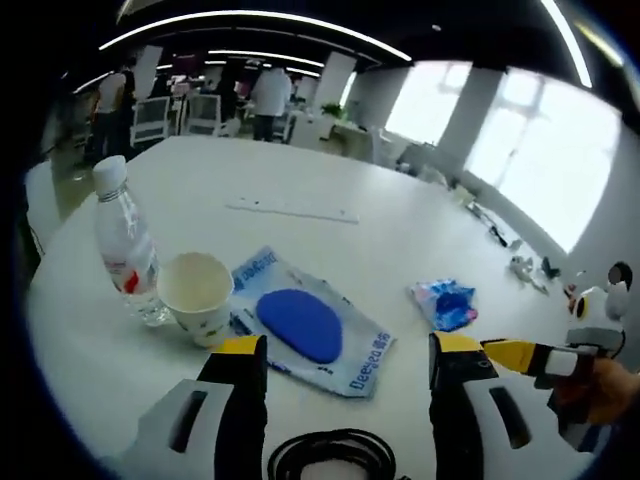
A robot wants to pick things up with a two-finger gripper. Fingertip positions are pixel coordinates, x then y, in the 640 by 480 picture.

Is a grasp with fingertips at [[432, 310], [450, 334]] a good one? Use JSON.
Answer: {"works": false, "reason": "finger_hits_object"}

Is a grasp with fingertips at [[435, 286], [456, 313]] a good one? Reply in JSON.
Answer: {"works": true}

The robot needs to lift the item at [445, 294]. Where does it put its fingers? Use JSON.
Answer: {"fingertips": [[441, 288], [455, 308]]}

